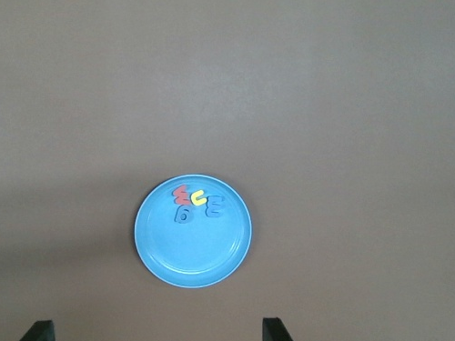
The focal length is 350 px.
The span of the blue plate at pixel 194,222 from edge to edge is 7.7 inches.
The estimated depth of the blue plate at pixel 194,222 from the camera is 24.0 inches.
